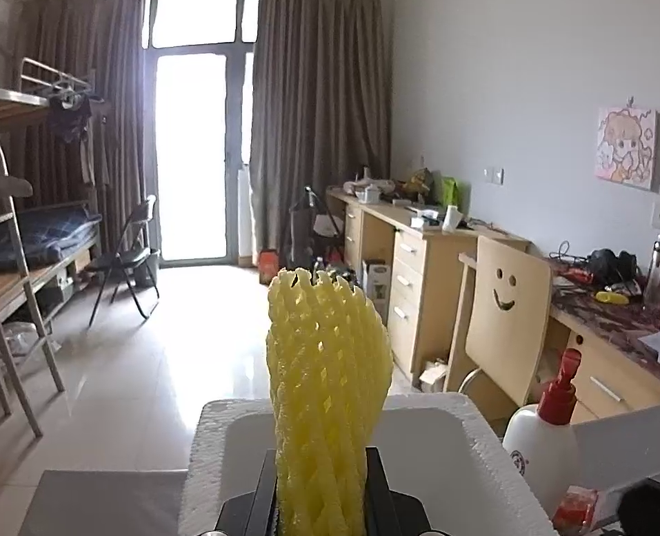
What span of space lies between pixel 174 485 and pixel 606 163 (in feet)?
5.596

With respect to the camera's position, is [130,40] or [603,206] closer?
[603,206]

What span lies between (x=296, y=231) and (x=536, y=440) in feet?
9.791

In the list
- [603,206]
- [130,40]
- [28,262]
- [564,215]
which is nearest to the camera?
[603,206]

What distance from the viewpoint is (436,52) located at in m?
2.680

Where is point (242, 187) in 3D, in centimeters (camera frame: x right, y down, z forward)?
(-75.4, -72.6, 364.2)

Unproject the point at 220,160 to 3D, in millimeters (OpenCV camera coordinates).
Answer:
(-937, -968, 3561)

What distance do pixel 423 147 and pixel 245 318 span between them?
1752 millimetres

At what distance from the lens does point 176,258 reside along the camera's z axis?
3.664 metres

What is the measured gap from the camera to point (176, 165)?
3473mm

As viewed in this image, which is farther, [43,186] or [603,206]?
[43,186]

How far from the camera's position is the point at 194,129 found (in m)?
3.432

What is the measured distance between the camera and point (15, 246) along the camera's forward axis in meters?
1.502

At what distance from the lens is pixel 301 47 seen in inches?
128.53

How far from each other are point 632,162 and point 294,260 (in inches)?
96.86

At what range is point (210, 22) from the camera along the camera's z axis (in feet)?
10.563

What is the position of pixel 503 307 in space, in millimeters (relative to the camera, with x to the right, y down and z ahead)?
(505, 101, 1168)

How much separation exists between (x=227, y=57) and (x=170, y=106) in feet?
2.118

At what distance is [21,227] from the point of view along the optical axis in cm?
257.8

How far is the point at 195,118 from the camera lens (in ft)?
11.188

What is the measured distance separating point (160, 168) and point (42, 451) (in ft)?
8.843

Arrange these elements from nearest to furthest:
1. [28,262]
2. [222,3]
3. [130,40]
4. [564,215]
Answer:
[564,215]
[28,262]
[130,40]
[222,3]

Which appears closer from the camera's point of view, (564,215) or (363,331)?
(363,331)
